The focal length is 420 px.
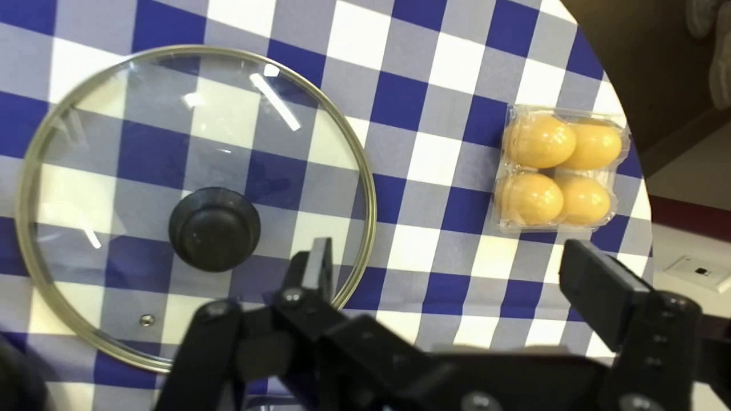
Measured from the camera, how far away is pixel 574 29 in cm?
36.8

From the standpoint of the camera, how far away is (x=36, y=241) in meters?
0.29

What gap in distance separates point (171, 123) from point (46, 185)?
91mm

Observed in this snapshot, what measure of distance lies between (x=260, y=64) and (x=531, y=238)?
0.29m

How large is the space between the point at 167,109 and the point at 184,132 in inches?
0.73

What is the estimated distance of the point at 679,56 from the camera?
47.07 inches

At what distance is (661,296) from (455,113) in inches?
10.11

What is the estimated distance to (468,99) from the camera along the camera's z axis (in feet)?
1.16

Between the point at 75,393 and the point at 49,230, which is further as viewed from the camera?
the point at 75,393

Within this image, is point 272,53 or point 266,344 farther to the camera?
point 272,53

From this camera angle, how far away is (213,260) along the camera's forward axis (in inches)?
10.76

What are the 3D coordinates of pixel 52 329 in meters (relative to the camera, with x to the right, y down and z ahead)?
(-0.232, 0.092, 0.312)

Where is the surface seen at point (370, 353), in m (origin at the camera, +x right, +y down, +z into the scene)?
(0.001, 0.031, 0.086)

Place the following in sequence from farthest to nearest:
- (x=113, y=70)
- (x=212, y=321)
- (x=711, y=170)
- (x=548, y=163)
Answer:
(x=711, y=170) > (x=548, y=163) > (x=113, y=70) > (x=212, y=321)

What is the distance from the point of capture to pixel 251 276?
34.2 centimetres

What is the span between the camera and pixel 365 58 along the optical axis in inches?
12.69

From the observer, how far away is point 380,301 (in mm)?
380

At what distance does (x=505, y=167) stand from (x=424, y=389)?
0.979 feet

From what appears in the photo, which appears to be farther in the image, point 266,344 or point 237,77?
point 237,77

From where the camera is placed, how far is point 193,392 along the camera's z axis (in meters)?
0.08

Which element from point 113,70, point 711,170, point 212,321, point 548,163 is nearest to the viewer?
point 212,321

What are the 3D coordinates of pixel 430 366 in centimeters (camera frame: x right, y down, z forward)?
(1.3, 3.2, 8.3)
